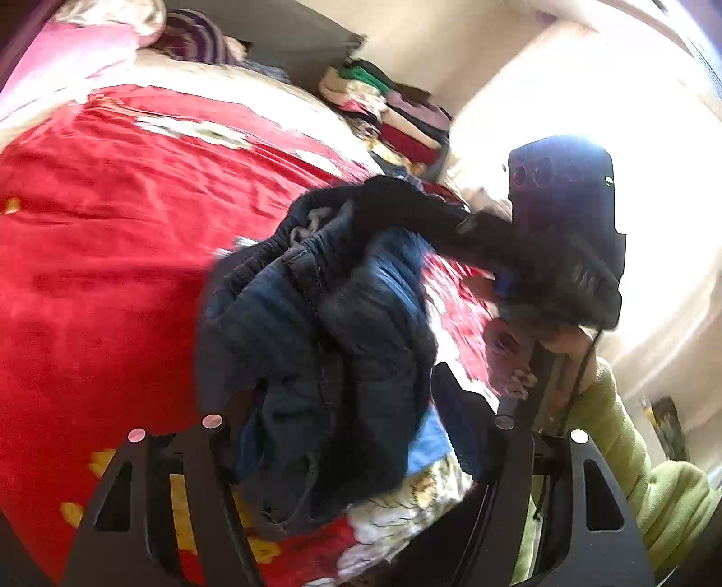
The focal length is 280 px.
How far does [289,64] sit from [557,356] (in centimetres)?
211.2

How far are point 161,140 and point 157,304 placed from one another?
0.25 meters

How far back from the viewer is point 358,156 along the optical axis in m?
0.80

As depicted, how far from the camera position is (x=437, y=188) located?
1740 mm

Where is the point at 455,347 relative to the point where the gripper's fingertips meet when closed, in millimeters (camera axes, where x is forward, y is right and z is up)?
(235, 135, -34)

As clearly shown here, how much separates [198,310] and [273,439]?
0.12 m

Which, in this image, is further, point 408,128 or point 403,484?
point 408,128

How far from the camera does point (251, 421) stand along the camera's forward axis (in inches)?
2.98

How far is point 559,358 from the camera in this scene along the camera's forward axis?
120mm

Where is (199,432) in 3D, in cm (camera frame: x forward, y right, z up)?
(6.5, -4.7, -4.0)

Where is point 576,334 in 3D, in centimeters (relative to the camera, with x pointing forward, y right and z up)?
(11.2, 11.6, -2.0)

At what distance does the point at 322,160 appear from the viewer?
53.7cm

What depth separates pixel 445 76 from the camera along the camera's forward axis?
6.203ft

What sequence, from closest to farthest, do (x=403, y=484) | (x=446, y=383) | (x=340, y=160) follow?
(x=446, y=383), (x=403, y=484), (x=340, y=160)

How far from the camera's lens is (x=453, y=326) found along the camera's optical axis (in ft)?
1.32

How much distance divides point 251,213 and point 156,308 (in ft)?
0.52

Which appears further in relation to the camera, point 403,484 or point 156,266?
point 403,484

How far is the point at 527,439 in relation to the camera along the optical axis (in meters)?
0.06

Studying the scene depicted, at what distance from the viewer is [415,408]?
0.11m

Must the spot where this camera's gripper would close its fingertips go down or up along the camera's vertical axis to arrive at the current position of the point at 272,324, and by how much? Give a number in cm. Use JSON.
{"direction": "up", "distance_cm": 2.5}

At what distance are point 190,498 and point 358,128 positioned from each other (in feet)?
5.72

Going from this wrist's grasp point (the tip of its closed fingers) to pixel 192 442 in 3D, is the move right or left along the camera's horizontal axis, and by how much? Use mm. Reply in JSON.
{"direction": "left", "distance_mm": 47}

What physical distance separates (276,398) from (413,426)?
0.195ft

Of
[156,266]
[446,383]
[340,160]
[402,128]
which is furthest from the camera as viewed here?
[402,128]

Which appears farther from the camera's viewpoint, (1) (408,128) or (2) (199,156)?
(1) (408,128)

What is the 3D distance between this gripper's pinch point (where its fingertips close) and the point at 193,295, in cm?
12.9

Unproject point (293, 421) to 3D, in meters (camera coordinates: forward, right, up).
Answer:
(0.099, -0.025, -0.048)
